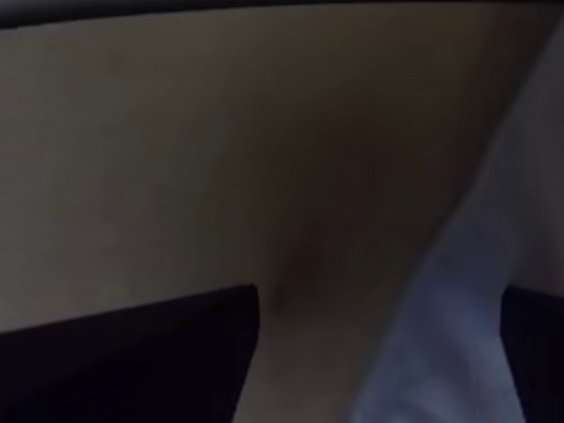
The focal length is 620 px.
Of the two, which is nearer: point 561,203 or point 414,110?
point 561,203

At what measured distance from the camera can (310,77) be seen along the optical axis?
137 millimetres

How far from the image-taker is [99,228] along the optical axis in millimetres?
132

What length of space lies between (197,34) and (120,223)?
0.156 feet

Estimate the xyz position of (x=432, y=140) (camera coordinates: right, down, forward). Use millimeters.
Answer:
(33, -15, 132)

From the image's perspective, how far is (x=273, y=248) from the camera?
12.8 centimetres

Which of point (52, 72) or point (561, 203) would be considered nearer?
point (561, 203)

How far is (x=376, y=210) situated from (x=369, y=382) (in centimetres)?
3.6

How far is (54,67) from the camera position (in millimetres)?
143

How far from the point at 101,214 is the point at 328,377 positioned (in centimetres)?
5.9

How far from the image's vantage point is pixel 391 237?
5.02 inches

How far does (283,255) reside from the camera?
128 mm

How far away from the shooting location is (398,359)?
117 mm

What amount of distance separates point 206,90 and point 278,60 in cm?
1.8

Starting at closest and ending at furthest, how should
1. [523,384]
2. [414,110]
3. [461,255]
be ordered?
[523,384] < [461,255] < [414,110]

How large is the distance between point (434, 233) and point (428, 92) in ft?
0.11

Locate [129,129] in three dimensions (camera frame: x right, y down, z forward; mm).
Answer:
(-35, -18, 137)

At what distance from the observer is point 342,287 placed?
4.92 inches

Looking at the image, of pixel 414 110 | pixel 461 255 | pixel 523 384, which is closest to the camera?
pixel 523 384

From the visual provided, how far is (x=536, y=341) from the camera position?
0.09 meters

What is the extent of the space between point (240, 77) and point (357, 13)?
0.03 metres

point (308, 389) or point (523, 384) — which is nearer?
point (523, 384)

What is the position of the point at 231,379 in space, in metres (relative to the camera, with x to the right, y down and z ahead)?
(-0.009, 0.027, 0.099)
